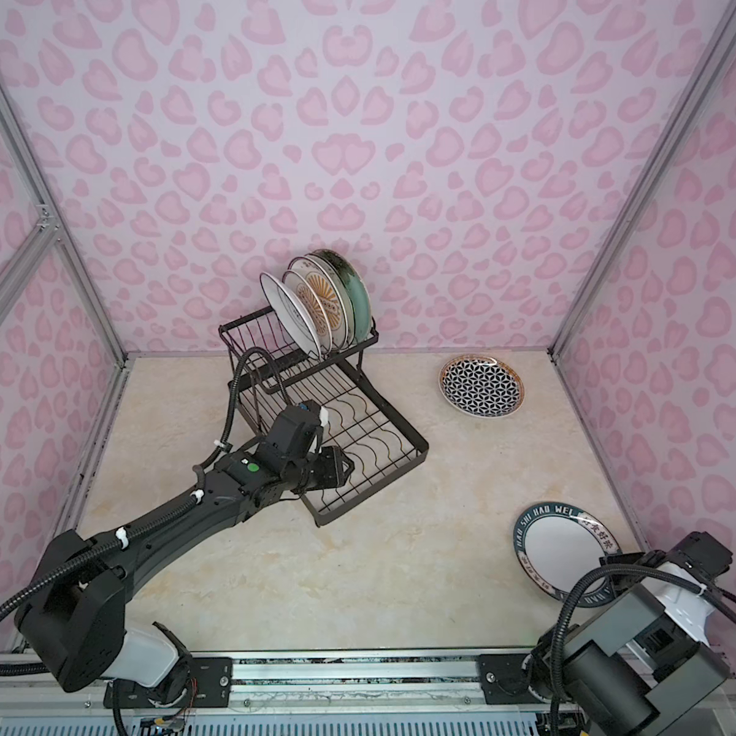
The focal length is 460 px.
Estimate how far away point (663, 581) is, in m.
0.513
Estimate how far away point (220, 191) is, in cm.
93.9
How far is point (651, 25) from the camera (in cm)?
73.2
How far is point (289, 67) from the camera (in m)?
0.786
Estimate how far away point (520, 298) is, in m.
1.139
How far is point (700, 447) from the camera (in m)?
0.829
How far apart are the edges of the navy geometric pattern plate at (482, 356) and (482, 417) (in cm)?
17.3
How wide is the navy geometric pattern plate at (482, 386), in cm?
20.3
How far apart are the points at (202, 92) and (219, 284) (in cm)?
40.2
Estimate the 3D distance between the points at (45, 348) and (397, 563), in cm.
84.2
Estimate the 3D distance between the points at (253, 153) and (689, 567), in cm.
96.6
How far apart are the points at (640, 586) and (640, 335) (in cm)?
70.0
